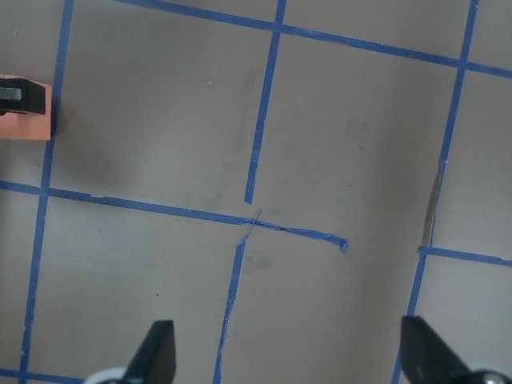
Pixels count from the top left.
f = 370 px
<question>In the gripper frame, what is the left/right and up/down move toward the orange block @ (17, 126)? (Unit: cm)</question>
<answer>The offset is 28.3 cm to the left and 10.3 cm up.</answer>
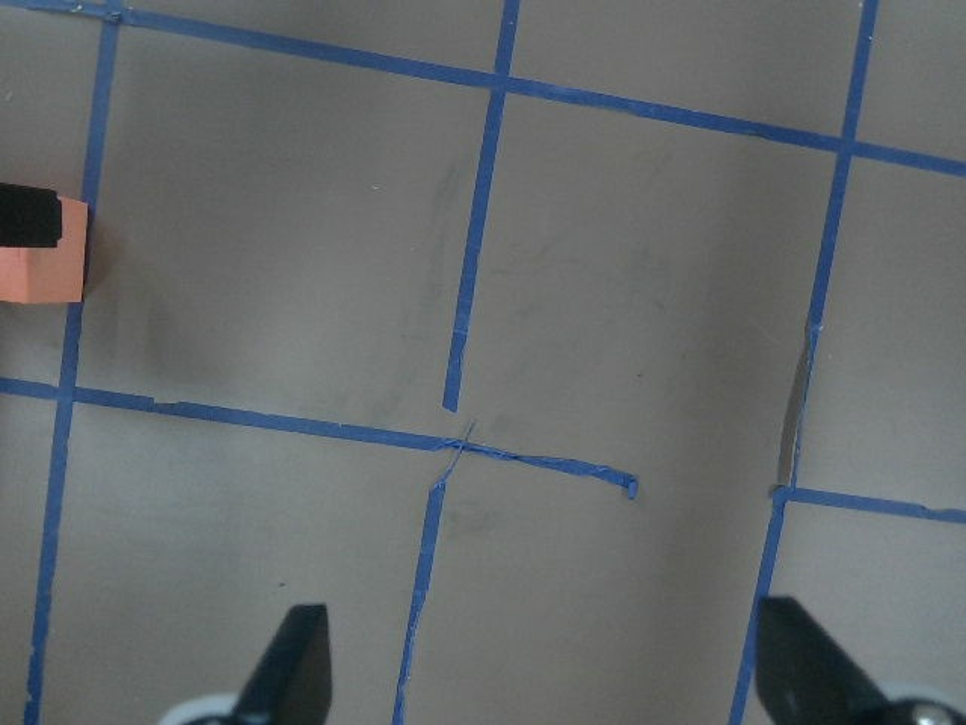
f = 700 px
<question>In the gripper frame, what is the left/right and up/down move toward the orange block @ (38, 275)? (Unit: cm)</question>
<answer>The offset is 27.3 cm to the left and 8.0 cm up.</answer>
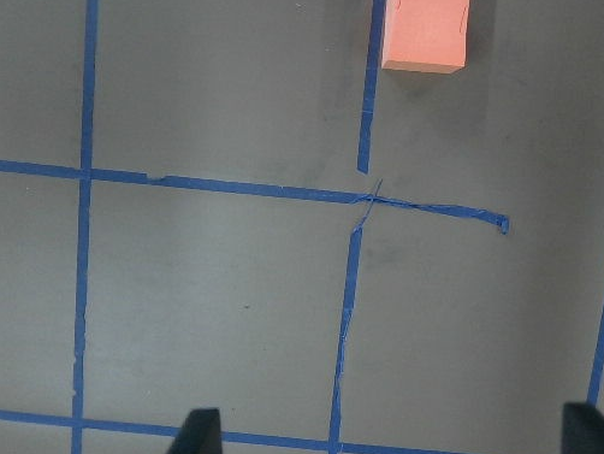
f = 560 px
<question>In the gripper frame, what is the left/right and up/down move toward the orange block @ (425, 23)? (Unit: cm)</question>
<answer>The offset is 4.6 cm to the right and 17.2 cm up.</answer>
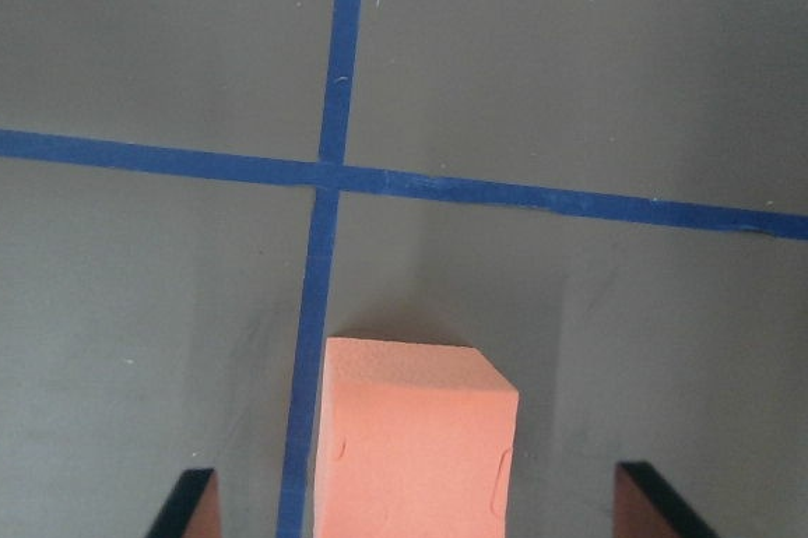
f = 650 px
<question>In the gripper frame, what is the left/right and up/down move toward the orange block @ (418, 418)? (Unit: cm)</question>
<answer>The offset is 0.5 cm to the right and 0.1 cm up.</answer>
